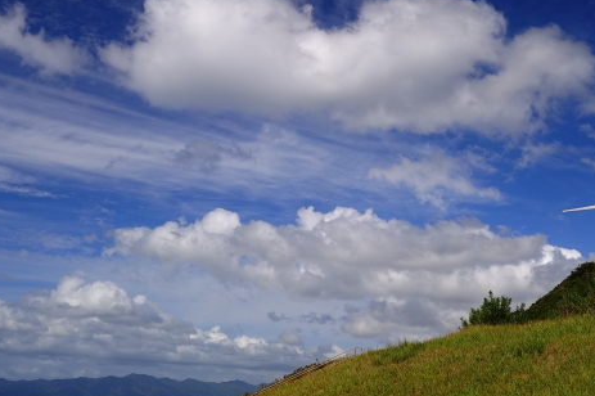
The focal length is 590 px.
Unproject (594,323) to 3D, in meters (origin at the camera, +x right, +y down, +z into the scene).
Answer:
(12.64, 5.37, 24.01)

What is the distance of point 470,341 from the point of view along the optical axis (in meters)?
27.1

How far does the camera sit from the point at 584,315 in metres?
28.2

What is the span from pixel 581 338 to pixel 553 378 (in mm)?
5677

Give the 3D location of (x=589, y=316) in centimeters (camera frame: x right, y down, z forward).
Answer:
(1375, 565, 2660)

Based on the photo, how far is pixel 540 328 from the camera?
25.8m

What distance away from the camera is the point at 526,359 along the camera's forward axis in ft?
67.7

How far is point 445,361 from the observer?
2413 centimetres

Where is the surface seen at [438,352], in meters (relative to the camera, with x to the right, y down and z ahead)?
(6.48, 7.05, 26.63)

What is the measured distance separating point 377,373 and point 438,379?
5220 mm

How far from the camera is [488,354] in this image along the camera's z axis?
23010 millimetres

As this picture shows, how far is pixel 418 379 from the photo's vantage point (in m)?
22.2

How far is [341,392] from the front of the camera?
2409cm

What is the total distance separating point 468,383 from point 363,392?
4.86m

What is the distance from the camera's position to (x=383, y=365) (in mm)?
28133

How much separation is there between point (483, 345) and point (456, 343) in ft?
7.46
